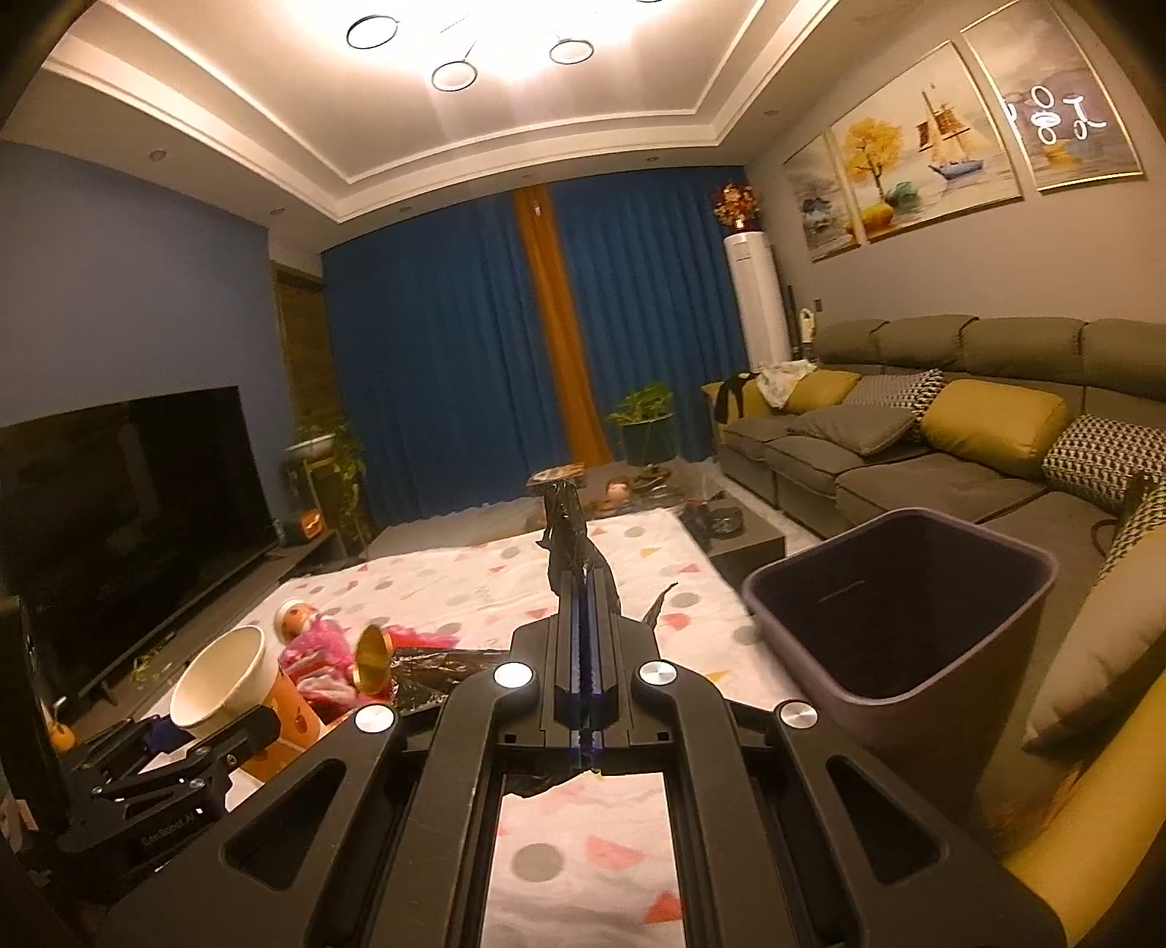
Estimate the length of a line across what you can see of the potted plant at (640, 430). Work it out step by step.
Real size ≈ 19.5 cm
Edges: (622, 439), (673, 415)
Apparent size = √((673 - 622)² + (439 - 415)²) = 56 px
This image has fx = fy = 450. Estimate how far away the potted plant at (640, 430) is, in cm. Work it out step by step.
Depth = focal length · real size / apparent size = 450 · 19.5 / 56 = 156.7 cm
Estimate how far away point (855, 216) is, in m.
2.025
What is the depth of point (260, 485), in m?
1.885
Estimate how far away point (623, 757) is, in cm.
6.5
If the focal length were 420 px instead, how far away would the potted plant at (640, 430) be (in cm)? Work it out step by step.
Depth = focal length · real size / apparent size = 420 · 19.5 / 56 = 146.2 cm
